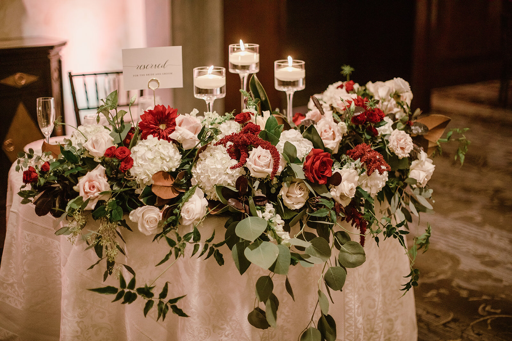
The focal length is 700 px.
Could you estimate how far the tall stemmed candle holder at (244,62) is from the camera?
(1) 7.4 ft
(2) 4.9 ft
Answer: 1
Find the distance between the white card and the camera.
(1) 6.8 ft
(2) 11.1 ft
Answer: 1
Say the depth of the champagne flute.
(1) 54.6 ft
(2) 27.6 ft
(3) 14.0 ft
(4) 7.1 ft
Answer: 4
